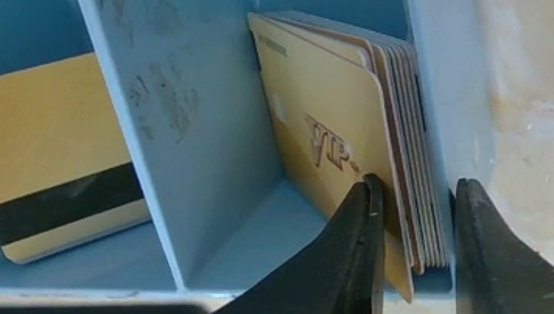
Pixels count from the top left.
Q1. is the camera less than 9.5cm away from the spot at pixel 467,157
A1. Nope.

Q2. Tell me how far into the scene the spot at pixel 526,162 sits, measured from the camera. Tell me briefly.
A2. The depth of the spot at pixel 526,162 is 20.7cm.

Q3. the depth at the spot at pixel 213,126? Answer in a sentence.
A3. The range from the camera to the spot at pixel 213,126 is 20.4cm.

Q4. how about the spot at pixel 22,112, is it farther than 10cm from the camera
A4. Yep.

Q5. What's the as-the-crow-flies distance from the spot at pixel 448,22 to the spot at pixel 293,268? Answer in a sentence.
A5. A string stretched from the spot at pixel 448,22 to the spot at pixel 293,268 would measure 9.1cm.

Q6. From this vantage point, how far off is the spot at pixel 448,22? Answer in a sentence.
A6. From the viewpoint of this photo, the spot at pixel 448,22 is 16.2cm away.

